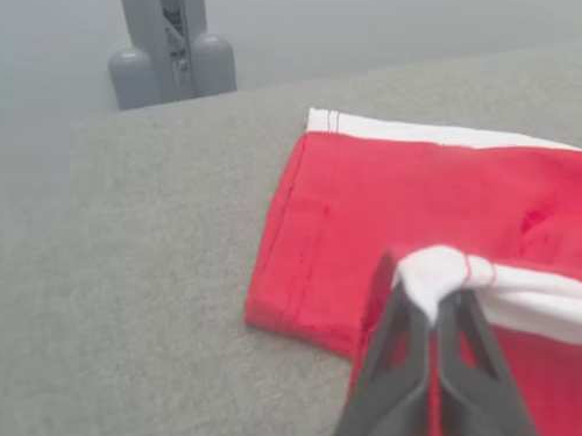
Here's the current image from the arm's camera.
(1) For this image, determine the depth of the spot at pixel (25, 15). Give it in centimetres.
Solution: about 54.7 cm
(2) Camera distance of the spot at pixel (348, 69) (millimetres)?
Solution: about 699 mm
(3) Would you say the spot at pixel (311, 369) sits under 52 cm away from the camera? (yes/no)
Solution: yes
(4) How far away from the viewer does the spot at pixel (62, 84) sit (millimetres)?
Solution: about 600 mm
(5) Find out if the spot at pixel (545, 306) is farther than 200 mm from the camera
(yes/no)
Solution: no
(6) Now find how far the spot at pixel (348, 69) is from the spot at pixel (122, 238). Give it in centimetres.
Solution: about 48.7 cm
